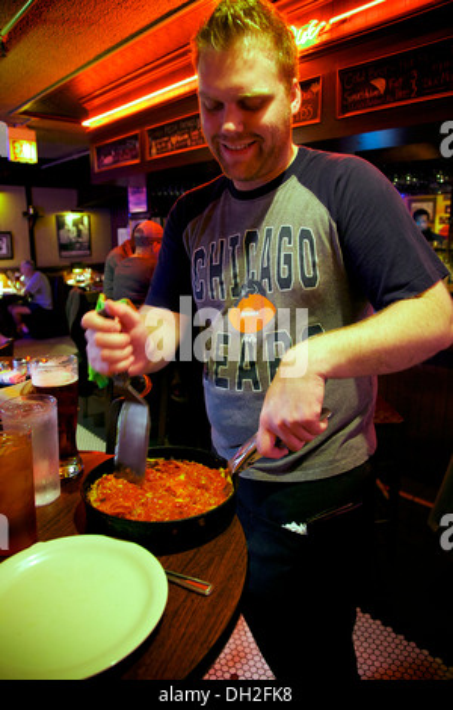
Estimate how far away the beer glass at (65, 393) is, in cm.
123.1
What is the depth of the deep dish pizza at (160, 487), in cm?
101.5
